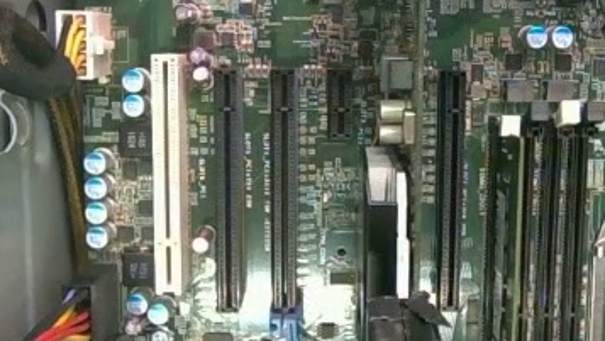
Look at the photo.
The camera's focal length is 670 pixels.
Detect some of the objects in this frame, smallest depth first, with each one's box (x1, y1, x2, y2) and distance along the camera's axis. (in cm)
white PCI slot: [151, 54, 190, 295], 23.3 cm
blue silver capacitor: [120, 68, 149, 93], 23.7 cm
blue silver capacitor: [83, 148, 117, 175], 23.9 cm
blue silver capacitor: [83, 173, 115, 200], 23.9 cm
blue silver capacitor: [551, 24, 574, 51], 24.1 cm
black expansion slot: [214, 70, 246, 312], 24.2 cm
black RAM slot: [436, 71, 466, 310], 24.3 cm
blue silver capacitor: [125, 292, 149, 317], 24.5 cm
black RAM slot: [269, 70, 298, 310], 24.5 cm
black RAM slot: [325, 68, 354, 139], 24.6 cm

